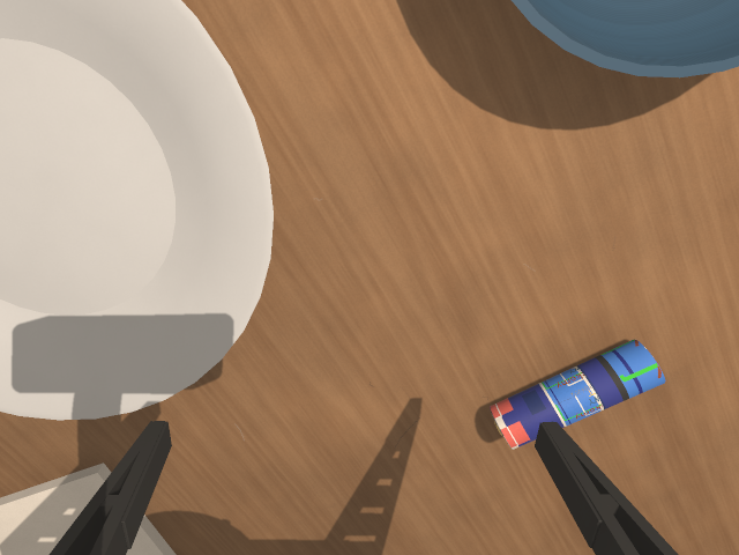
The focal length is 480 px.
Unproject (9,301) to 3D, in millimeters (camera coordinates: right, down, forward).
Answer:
(-156, 10, 198)

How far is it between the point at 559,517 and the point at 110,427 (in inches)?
9.52

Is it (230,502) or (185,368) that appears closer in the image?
(185,368)

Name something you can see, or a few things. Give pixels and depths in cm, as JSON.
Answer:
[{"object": "plate", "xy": [49, 200], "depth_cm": 18.2}, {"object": "battery", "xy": [577, 392], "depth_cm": 21.4}, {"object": "tile", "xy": [46, 517], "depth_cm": 24.6}]

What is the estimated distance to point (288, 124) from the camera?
0.180m

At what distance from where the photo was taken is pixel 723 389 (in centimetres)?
24.0

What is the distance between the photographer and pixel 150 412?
23.0 centimetres

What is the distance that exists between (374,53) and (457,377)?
0.475 ft

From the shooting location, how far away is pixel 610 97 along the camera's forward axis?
0.184 m

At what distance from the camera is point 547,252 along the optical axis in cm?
20.7

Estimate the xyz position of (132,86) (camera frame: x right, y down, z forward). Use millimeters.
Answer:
(-85, -68, 166)

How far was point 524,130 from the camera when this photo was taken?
0.612 ft

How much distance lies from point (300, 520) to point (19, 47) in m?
0.253

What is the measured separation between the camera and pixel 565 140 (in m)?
0.189

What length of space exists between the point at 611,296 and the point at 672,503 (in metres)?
0.136

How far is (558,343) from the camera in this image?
0.740ft
